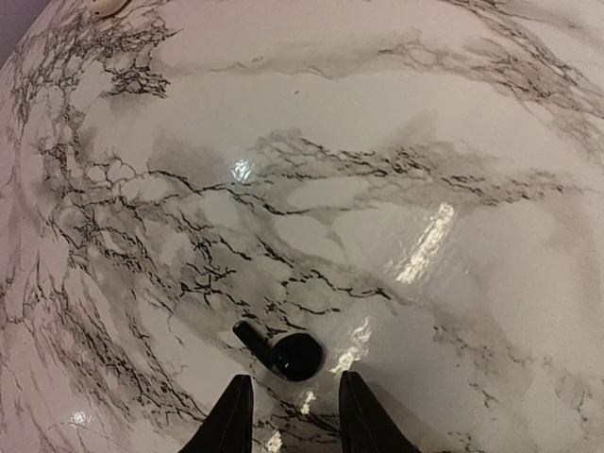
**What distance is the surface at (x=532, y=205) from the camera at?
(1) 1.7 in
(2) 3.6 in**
2

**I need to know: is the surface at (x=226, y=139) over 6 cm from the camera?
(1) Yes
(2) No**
1

